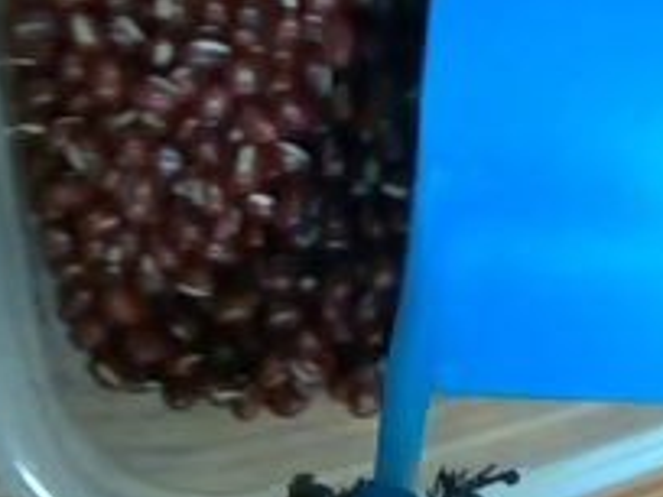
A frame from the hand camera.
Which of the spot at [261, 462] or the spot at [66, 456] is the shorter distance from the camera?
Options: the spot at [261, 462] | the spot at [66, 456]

the spot at [66, 456]

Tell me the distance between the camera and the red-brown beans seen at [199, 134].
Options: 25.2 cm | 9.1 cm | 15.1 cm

15.1 cm

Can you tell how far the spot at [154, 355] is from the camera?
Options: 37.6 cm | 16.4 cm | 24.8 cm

16.4 cm

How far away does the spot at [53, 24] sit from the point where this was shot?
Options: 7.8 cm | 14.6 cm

14.6 cm

